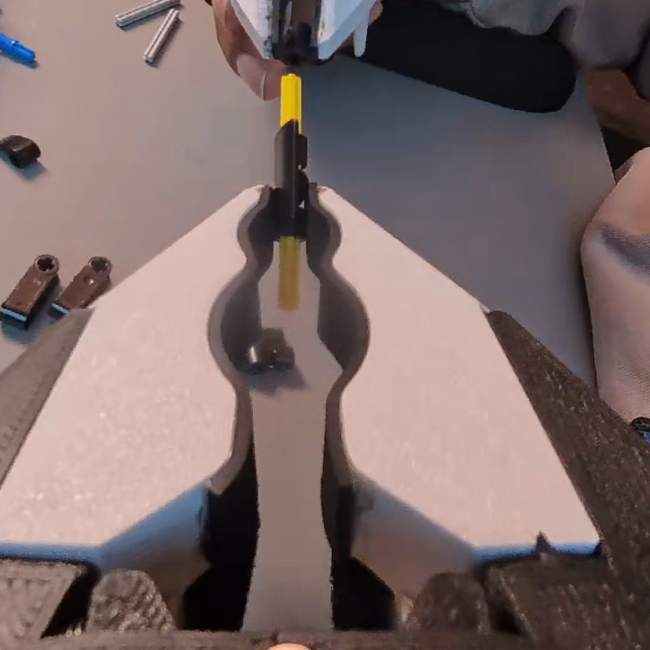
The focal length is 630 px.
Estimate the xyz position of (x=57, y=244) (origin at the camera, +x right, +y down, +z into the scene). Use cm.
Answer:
(-8.5, -2.7, 19.4)

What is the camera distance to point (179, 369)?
8.6 cm

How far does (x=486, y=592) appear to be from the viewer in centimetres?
6.6

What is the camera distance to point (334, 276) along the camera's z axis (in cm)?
10.4

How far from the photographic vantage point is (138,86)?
243mm

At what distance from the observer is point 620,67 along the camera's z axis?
35.6 cm

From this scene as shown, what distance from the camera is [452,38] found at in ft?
1.03

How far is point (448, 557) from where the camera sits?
2.71 inches

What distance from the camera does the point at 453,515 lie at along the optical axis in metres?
0.07

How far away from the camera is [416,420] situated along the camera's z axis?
8.1 cm
